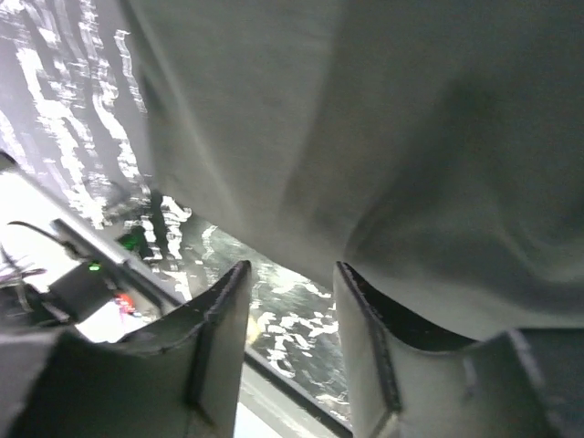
If I'm looking through this camera, how far away is the spot at x=325, y=107? 5.6 inches
I'd like the distance from the camera to the spot at x=117, y=308. 21.5 inches
I need to know which of the spot at x=79, y=119 and the spot at x=67, y=43 is farther from the camera. The spot at x=79, y=119
Under 0.86 inches from the camera, the spot at x=50, y=372? No
How far is the spot at x=67, y=43 from the spot at x=79, y=119? 2.7 inches
What's the distance to the spot at x=67, y=237 from the camera position? 18.3 inches
